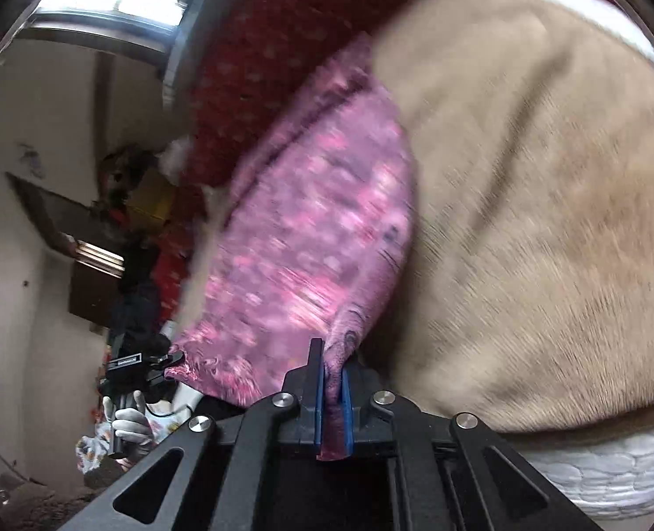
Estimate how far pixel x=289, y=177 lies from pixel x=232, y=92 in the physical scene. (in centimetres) About 43 centimetres apart.
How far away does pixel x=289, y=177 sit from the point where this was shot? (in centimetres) That's 35 centimetres.
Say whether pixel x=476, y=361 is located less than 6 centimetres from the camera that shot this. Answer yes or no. no
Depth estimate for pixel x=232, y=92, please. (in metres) I'd say 0.56 metres.
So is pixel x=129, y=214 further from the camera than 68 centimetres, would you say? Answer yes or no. yes
